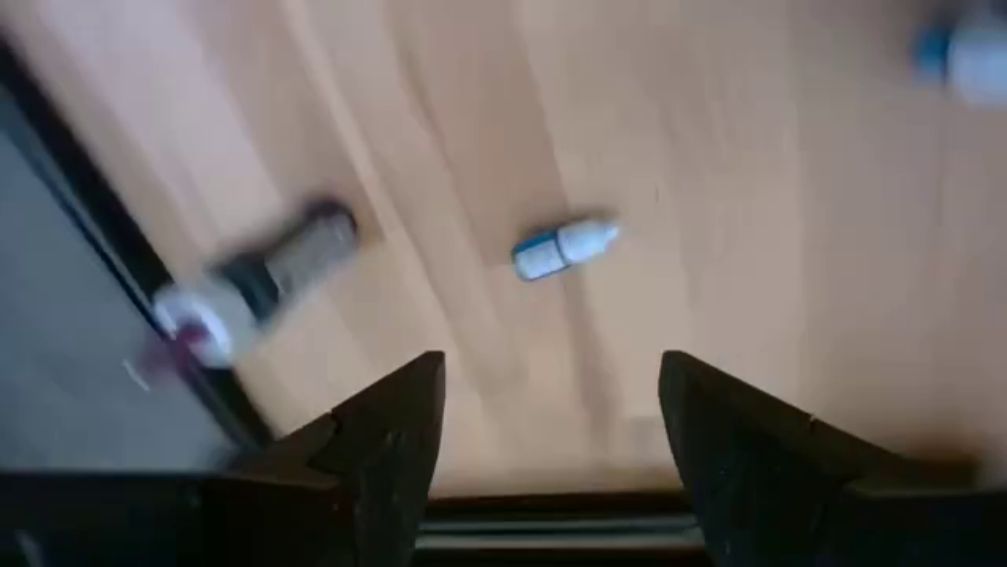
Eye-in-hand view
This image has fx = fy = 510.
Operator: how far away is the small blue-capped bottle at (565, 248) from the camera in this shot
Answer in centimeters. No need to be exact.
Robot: 22 cm
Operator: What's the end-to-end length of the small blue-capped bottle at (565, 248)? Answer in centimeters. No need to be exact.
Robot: 5 cm
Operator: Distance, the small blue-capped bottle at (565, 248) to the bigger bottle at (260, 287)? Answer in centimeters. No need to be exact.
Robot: 12 cm
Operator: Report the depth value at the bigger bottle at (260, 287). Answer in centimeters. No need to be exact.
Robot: 19 cm
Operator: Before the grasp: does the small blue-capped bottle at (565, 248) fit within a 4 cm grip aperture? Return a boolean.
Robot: true
